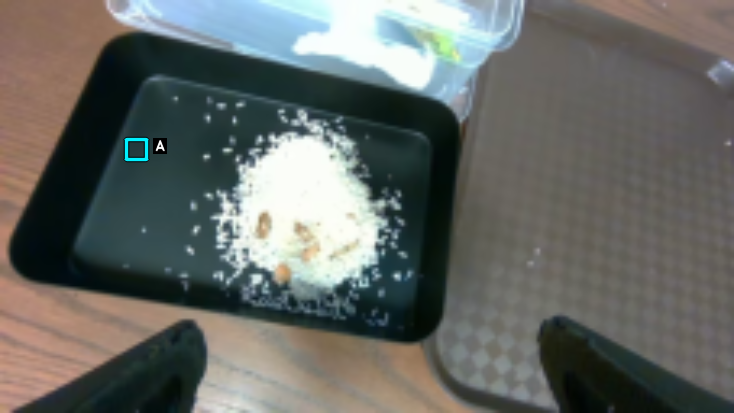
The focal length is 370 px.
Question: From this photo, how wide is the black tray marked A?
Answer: 19.2 centimetres

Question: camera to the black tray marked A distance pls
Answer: 28.8 centimetres

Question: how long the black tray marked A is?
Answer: 27.5 centimetres

